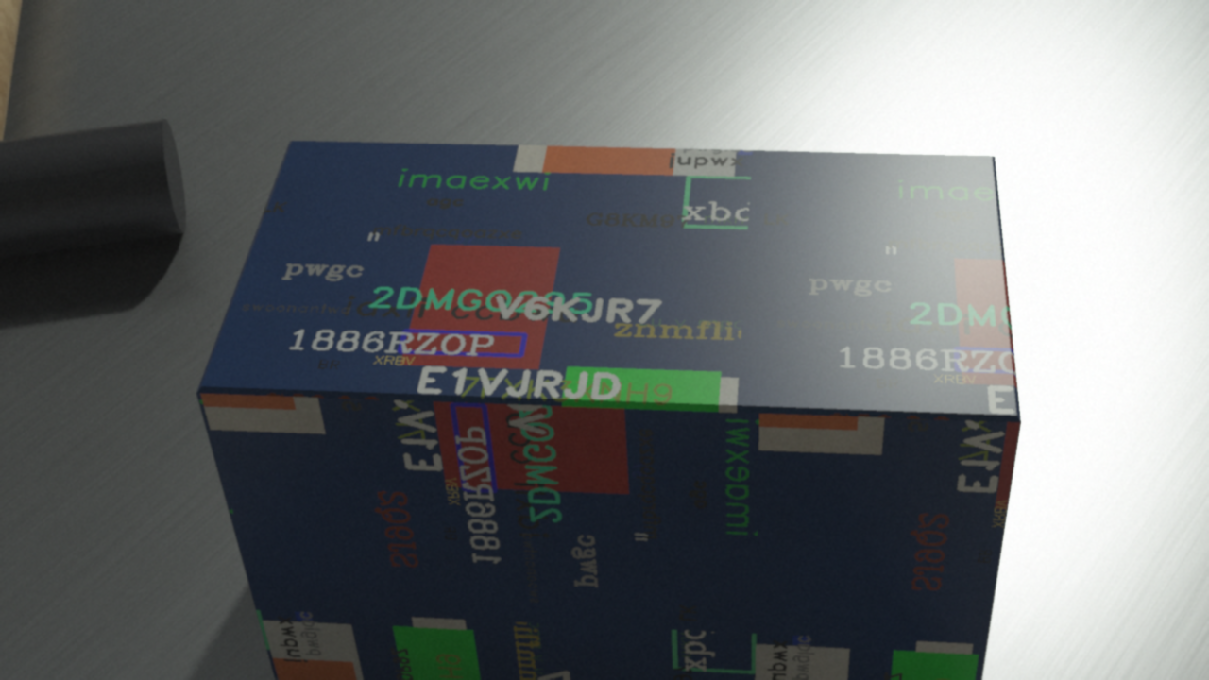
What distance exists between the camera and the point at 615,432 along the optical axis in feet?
0.930

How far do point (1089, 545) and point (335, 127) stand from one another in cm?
21.8

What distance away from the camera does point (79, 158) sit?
41.7 centimetres

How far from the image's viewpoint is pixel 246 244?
431mm

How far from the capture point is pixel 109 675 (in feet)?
1.115

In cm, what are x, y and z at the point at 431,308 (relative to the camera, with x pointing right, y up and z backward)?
(-2.8, 0.5, -29.8)

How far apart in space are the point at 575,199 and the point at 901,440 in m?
0.074

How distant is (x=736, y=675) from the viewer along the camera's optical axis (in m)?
0.322

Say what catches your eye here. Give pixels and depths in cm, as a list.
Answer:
- box [620, 413]: 28.1 cm

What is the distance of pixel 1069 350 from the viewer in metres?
0.392

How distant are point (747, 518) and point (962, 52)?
22.1 cm

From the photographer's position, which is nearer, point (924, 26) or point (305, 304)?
point (305, 304)

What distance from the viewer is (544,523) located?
0.300m

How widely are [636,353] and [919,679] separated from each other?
0.081 meters

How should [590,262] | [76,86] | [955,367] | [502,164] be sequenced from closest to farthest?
[955,367] < [590,262] < [502,164] < [76,86]

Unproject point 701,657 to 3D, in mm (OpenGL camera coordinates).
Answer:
(17, -55, -320)

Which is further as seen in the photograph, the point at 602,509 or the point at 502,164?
the point at 502,164

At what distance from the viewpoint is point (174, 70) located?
0.487 meters
